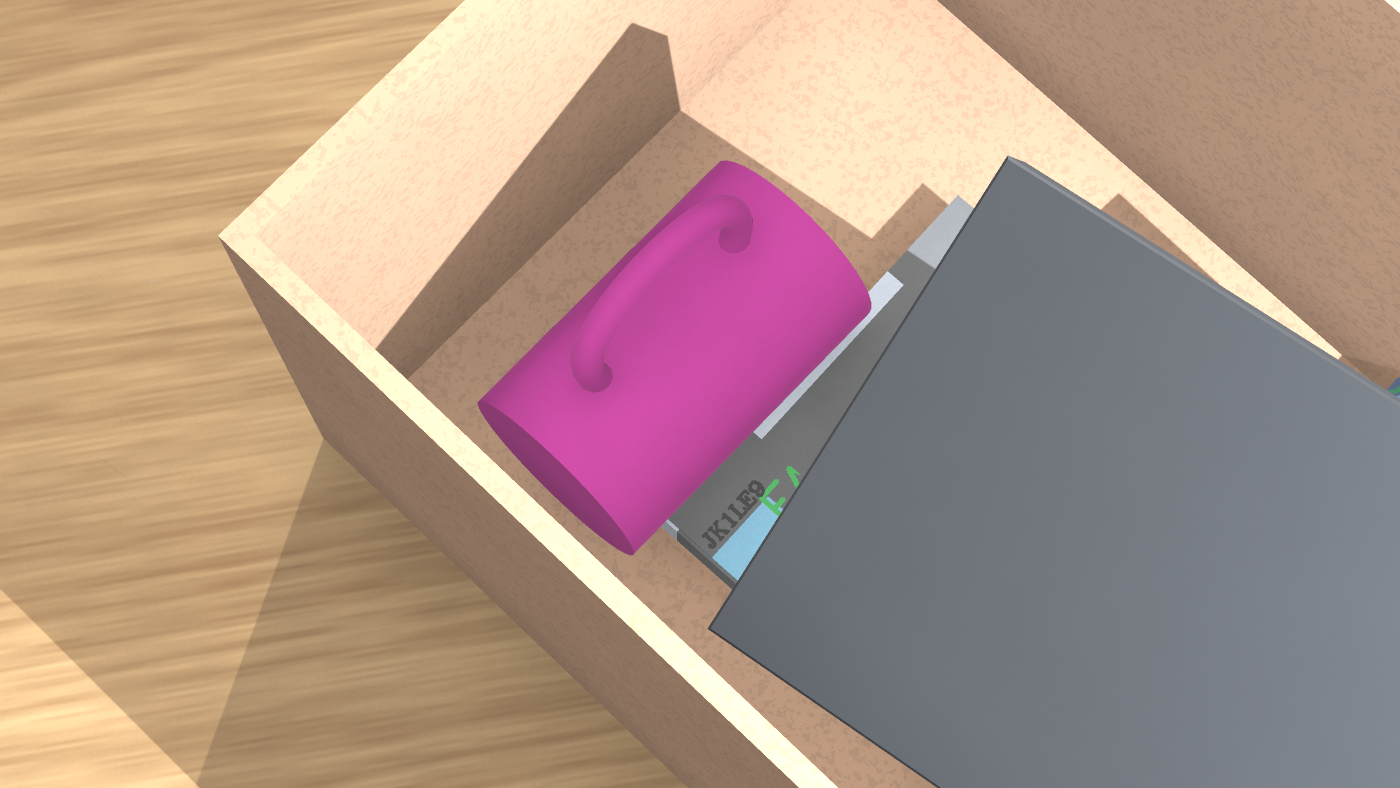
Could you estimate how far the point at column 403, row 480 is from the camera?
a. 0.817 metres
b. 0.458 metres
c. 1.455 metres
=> a
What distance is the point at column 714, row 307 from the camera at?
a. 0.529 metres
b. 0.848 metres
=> b
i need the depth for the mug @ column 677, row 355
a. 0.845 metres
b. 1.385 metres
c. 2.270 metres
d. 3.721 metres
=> a
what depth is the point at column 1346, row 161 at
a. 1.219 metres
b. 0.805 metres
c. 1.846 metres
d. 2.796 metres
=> b
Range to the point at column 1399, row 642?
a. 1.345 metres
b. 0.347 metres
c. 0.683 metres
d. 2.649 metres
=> c
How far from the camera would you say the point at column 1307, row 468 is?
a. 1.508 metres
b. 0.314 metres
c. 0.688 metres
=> c
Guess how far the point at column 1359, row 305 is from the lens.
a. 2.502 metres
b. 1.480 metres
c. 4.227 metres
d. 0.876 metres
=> d
